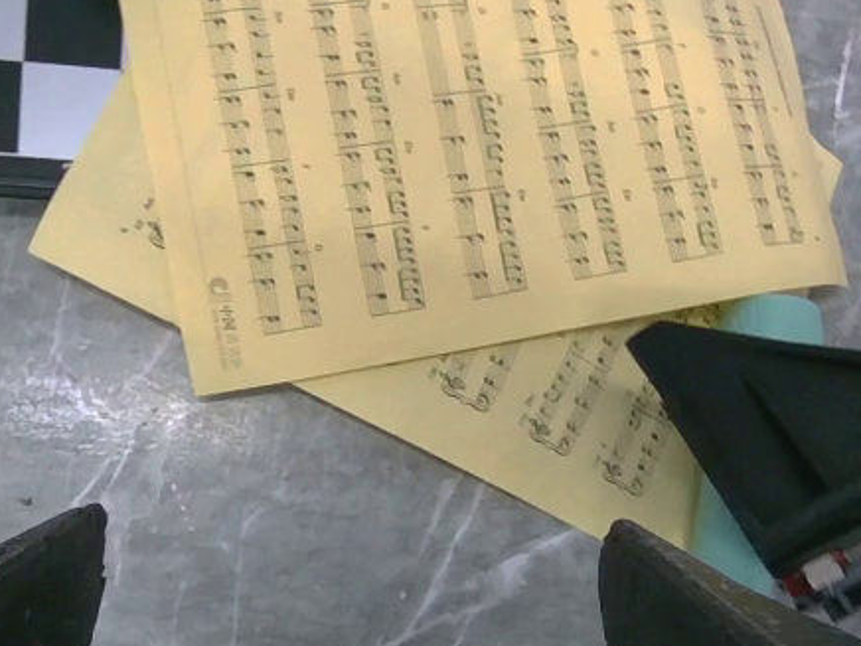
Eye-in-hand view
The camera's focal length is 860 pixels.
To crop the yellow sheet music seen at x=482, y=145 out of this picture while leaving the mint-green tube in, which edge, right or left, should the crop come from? left
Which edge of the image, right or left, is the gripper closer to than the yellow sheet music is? left
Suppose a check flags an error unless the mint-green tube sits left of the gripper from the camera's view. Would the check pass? no
